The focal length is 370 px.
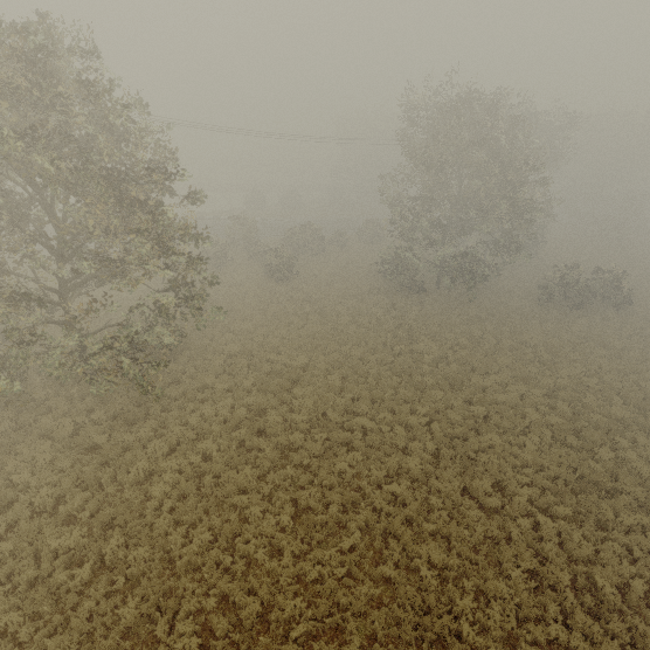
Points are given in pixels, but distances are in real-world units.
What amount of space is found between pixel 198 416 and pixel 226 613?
7779 millimetres

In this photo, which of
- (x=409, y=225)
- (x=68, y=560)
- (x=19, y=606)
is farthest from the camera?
(x=409, y=225)

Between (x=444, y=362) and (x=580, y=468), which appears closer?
(x=580, y=468)

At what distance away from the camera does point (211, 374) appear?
18663 millimetres

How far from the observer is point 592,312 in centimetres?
2801

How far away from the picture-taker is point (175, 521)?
12191mm

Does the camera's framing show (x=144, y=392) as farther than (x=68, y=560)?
Yes

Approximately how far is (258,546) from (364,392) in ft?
26.4

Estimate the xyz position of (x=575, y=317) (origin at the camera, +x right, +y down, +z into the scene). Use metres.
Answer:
(19.12, -0.60, 27.57)

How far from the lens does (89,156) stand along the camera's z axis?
38.1ft

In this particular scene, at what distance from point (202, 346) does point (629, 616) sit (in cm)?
2017

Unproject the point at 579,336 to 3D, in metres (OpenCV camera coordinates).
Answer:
(17.51, 0.75, 24.89)

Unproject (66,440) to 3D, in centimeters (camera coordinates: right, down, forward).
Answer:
(-979, 436, 1469)

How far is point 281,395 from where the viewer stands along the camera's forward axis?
17863 mm

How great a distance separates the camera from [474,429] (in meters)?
16.4

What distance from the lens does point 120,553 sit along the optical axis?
35.6ft

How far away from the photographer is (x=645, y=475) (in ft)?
45.6

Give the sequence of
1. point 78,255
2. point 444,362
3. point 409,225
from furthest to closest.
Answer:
point 409,225 → point 444,362 → point 78,255

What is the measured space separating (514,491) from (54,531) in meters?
15.0

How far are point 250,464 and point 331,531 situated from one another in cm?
363

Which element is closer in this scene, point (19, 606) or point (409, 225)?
point (19, 606)
